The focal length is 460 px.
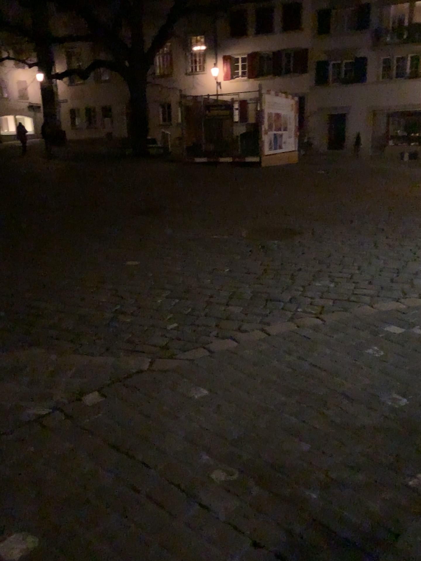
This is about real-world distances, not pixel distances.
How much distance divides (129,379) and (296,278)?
1962 millimetres

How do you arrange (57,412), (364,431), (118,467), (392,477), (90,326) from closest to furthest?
(392,477) < (118,467) < (364,431) < (57,412) < (90,326)

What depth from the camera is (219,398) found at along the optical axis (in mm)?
2207

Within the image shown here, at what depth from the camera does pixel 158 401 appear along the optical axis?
87.1 inches

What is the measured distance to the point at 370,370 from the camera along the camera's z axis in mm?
2369

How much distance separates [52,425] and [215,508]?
90cm

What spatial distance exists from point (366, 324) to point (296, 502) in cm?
164

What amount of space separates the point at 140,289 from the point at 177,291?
12.6 inches

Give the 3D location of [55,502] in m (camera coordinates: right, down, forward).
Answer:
(-0.53, 0.78, 1.60)

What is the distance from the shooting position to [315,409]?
207 cm

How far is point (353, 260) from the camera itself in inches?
170

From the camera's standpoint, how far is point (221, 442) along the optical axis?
73.8 inches

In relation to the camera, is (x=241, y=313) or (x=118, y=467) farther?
(x=241, y=313)

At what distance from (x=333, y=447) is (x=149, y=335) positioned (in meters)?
1.49

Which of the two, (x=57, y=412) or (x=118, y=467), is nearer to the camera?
(x=118, y=467)

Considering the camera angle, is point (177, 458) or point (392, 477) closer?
point (392, 477)

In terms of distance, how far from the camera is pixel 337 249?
15.4ft

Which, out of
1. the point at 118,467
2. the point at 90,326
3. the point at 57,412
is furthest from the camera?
the point at 90,326

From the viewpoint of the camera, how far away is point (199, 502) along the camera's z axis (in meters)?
1.56

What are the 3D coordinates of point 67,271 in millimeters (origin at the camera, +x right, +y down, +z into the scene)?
(-1319, -24, 4332)

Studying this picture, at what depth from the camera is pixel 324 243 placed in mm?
4965

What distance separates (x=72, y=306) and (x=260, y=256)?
1951 millimetres

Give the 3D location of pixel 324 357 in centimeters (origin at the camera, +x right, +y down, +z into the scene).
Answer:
(63, 46, 256)
